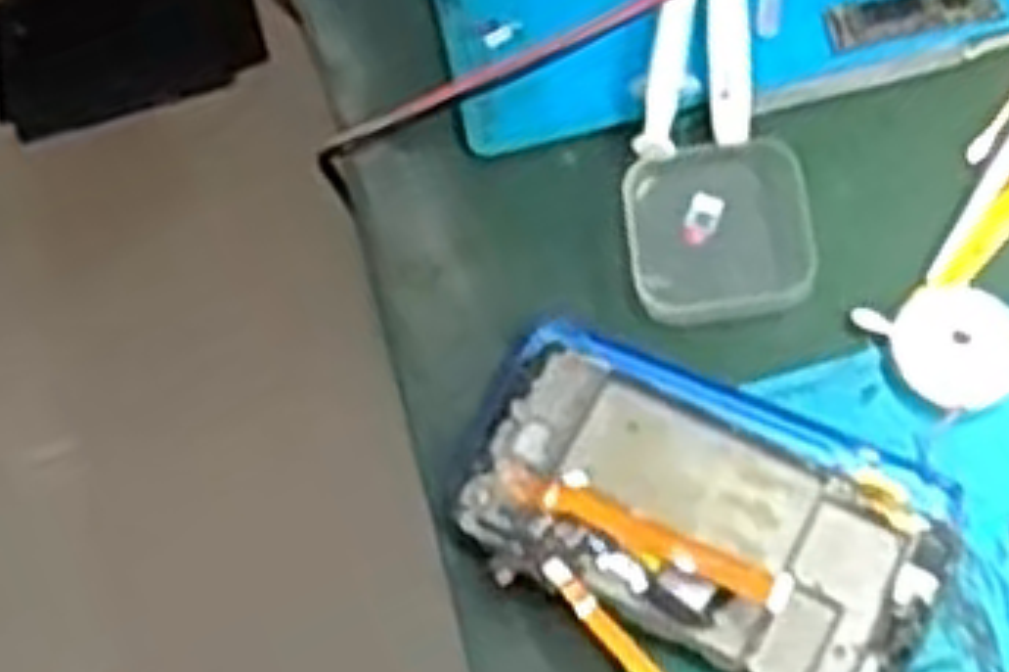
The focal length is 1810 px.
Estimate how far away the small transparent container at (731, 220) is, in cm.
63.6
